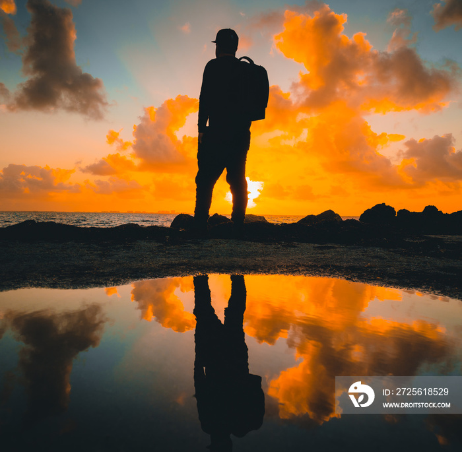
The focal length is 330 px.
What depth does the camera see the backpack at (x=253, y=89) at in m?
2.77 m
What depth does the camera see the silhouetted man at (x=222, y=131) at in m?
2.79 m
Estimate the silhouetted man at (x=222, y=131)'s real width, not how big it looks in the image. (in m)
0.42 m
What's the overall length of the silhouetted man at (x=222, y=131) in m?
1.74 m
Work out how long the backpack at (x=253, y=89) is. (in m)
0.53 m
